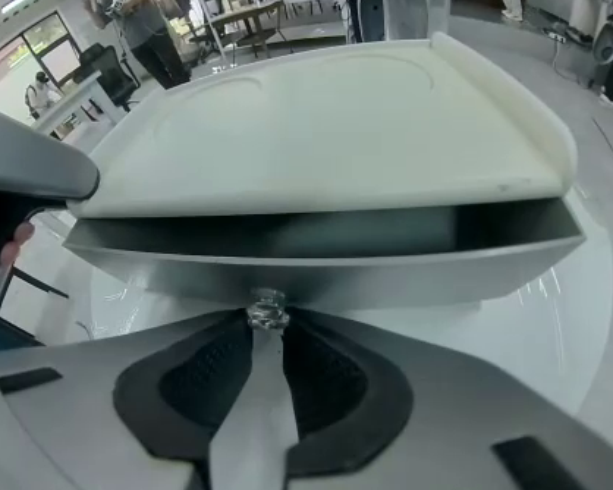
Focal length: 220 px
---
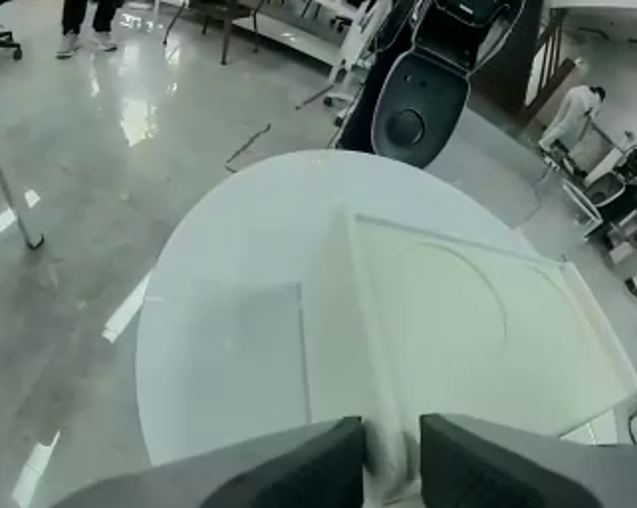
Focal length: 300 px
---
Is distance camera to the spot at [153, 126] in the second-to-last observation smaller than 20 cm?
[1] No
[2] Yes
2
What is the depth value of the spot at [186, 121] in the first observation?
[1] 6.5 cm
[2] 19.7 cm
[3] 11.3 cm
3
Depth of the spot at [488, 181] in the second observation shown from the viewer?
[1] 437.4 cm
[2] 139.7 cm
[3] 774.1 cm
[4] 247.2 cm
4
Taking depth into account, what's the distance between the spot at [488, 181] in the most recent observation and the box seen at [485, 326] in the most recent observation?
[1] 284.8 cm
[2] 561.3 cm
1
